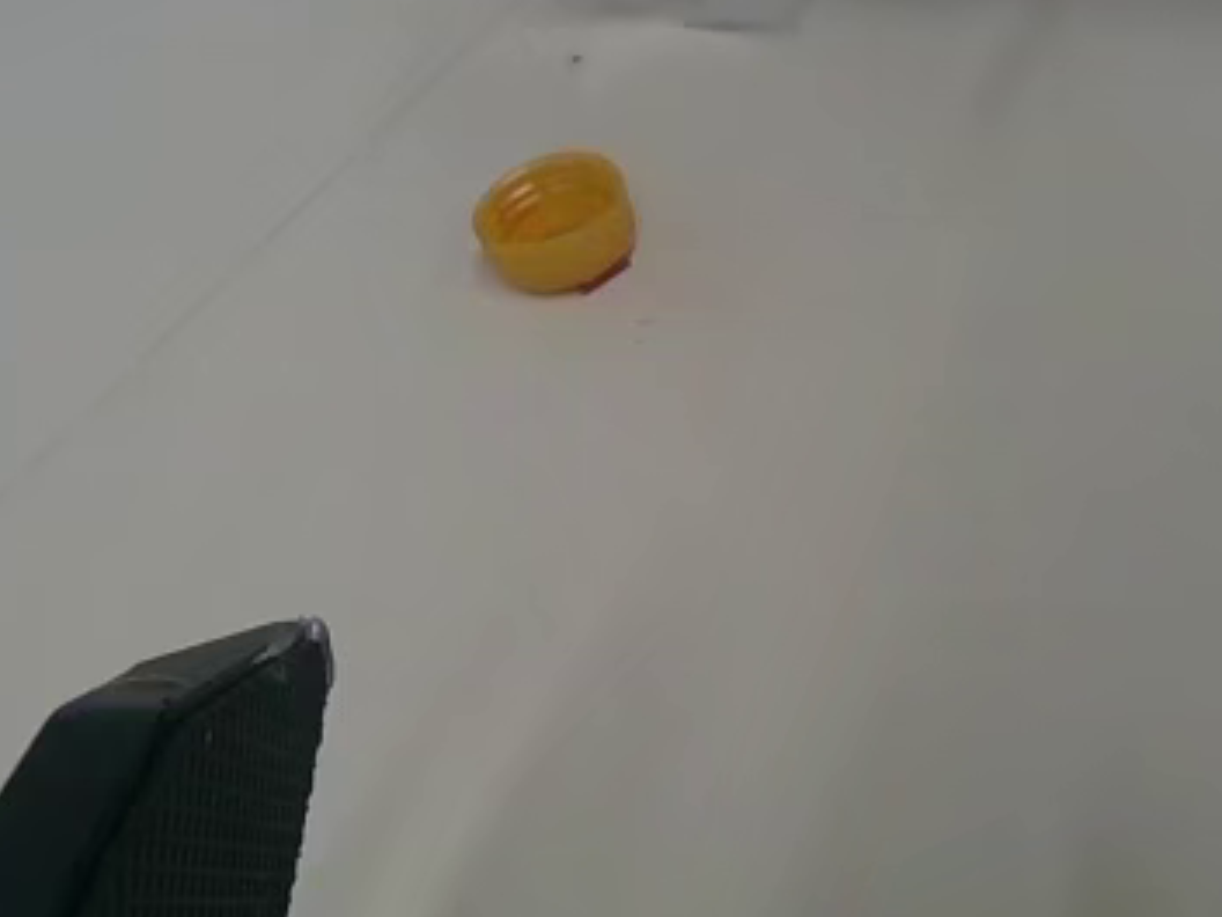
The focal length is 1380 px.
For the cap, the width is 32 mm.
